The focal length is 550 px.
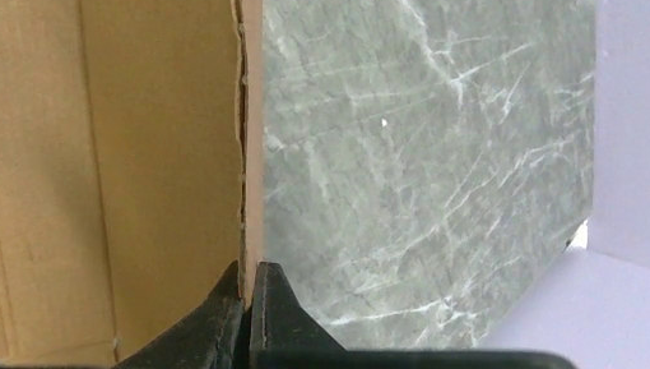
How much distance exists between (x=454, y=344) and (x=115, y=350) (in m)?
0.32

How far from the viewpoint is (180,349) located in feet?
0.27

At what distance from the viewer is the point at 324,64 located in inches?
11.72

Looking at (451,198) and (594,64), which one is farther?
(594,64)

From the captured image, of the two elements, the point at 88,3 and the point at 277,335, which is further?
the point at 88,3

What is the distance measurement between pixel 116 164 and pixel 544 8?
1.172 ft

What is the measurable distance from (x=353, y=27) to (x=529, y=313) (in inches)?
16.50

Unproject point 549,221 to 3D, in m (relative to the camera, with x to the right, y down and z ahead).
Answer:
(0.214, 0.036, 0.548)

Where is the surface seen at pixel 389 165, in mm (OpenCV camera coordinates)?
(40, -12, 358)

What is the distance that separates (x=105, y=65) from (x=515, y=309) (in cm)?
47.1

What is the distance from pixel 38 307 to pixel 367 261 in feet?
0.69

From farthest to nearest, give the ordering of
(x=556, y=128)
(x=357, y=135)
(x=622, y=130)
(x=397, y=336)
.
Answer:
(x=622, y=130), (x=556, y=128), (x=397, y=336), (x=357, y=135)

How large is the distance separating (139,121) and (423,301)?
0.935ft

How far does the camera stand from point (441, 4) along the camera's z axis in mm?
352

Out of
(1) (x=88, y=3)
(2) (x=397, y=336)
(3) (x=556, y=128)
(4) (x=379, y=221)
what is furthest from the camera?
(3) (x=556, y=128)

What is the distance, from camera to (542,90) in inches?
18.44

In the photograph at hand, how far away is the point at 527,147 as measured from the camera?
1.572 feet

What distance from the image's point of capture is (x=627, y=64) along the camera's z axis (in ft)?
1.69

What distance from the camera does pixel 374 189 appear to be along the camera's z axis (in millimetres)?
353

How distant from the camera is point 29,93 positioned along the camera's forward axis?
0.19 m

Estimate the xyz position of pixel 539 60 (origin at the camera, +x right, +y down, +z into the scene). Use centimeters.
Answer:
(16.8, -9.7, 45.4)

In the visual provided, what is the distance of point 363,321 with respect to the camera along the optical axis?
0.38 meters

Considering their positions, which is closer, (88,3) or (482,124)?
(88,3)
